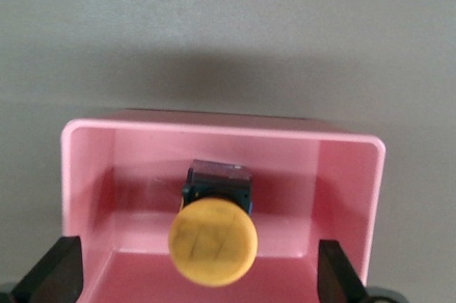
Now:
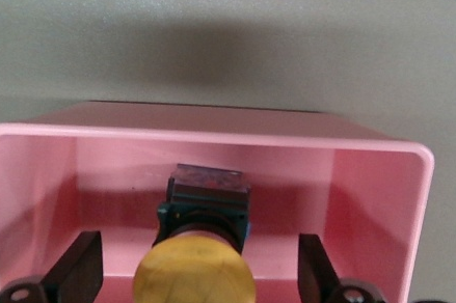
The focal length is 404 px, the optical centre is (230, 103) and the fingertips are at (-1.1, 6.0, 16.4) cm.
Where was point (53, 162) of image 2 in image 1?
[102, 153]
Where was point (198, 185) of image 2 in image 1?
[212, 173]
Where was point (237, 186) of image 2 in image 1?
[241, 175]
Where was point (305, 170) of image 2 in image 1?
[293, 164]
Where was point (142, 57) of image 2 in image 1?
[168, 75]
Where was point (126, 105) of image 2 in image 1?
[155, 111]
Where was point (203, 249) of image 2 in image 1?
[220, 207]
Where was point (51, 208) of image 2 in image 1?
[98, 189]
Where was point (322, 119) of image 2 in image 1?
[306, 122]
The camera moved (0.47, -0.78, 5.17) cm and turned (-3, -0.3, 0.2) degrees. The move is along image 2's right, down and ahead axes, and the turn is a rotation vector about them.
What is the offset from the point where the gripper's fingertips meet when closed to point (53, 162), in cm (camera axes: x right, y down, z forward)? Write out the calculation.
Same point in image 1: (102, 153)
Lens distortion: small
With the camera's turn undone = (102, 153) rotated by (3, 0.3, -0.2) degrees = (105, 132)
Disparity in x = 105 - 53 = 52 px
Pixels from centre = 105 - 230 = -125 px
Depth = (focal length * move right - pixels from centre * move ahead) / disparity = (404 * 0.47 - (-125) * 5.17) / 52 = (189.88 - (-646.25)) / 52 = 836.13 / 52 = 16.1 cm
Right of the camera = (x - centre x) * depth / focal length = (53 - 230) * 16.1 / 404 = -7.1 cm
Down from the camera = (y - centre y) * depth / focal length = (162 - 103) * 16.1 / 404 = 2.4 cm
Offset = (right, down, depth) - fingertips = (-7.1, 2.4, 16.1) - (-1.1, 6.0, 16.4) = (-6.0, -3.6, -0.3) cm
Would closing now pinch that exact spot? no
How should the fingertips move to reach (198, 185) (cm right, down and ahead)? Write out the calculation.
Same point in image 1: (212, 173)
Lens distortion: small
With the camera's turn undone = (212, 173) rotated by (3, 0.3, -0.2) degrees = (214, 151)
Disparity in y = 151 - 185 = -34 px
Pixels from centre = 151 - 103 = 48 px
Depth = (focal length * move down - pixels from centre * move ahead) / disparity = (404 * (-0.78) - 48 * 5.17) / (-34) = (-315.12 - 248.16) / (-34) = -563.28 / (-34) = 16.6 cm
Right of the camera = (x - centre x) * depth / focal length = (198 - 230) * 16.6 / 404 = -1.3 cm
Down from the camera = (y - centre y) * depth / focal length = (185 - 103) * 16.6 / 404 = 3.4 cm
Offset = (right, down, depth) - fingertips = (-1.3, 3.4, 16.6) - (-1.1, 6.0, 16.4) = (-0.2, -2.6, 0.2) cm
Would closing now pinch that exact spot? no
